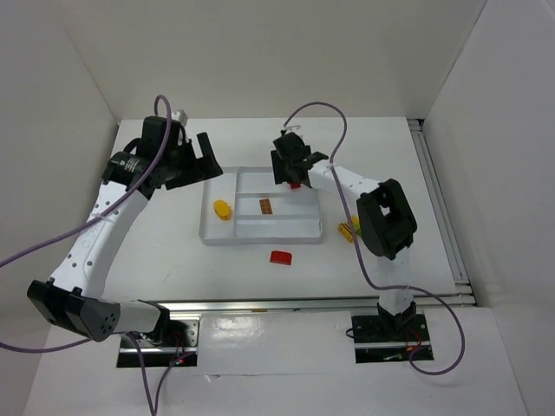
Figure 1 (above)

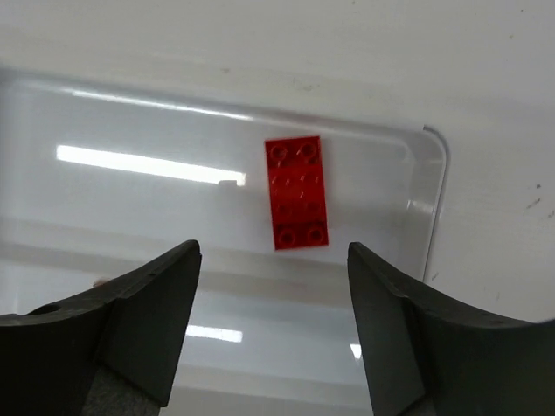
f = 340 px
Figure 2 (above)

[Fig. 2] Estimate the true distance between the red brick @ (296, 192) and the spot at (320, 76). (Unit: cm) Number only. 7.3
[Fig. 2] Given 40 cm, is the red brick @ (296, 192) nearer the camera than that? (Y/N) Y.
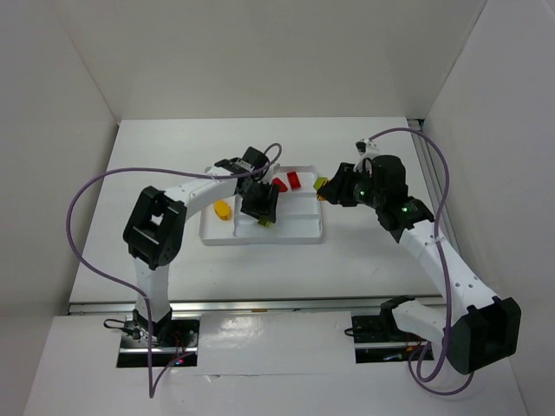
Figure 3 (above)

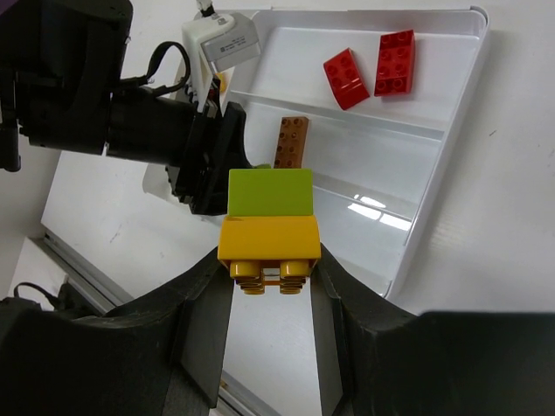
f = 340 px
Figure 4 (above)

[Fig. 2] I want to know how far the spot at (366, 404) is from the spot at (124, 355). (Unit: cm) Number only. 19.8
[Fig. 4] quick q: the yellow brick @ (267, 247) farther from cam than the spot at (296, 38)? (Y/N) N.
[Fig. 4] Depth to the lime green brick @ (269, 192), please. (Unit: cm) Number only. 12.7
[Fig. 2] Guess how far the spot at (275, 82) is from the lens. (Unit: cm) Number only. 20.4
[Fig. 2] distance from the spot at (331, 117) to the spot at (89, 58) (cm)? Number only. 14.6
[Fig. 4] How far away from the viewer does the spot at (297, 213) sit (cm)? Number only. 12.4
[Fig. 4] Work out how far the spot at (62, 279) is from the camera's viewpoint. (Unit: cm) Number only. 63.3
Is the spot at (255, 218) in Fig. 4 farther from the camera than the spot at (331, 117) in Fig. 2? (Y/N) N.
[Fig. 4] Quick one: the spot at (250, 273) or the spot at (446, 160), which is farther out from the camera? spot at (446, 160)
